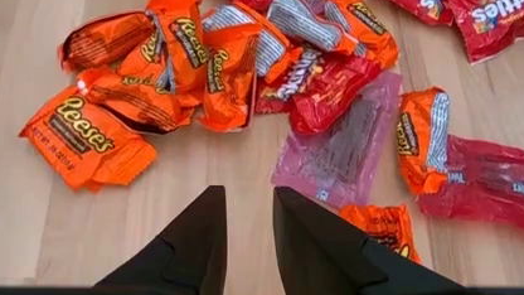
Seen from in front of a backlit sign showing this photo, does the orange packet at (96,153) appear to the left or right of the red packet at (496,10)?
Answer:
Left
Is the pinkish-mauve wrapper at (300,174)'s center x pixel coordinate less than the red packet at (496,10)'s?
Answer:
Yes
If the orange packet at (96,153) were pushed to the right in the image, would it end up nearer the photo's centre?
Answer:
Yes
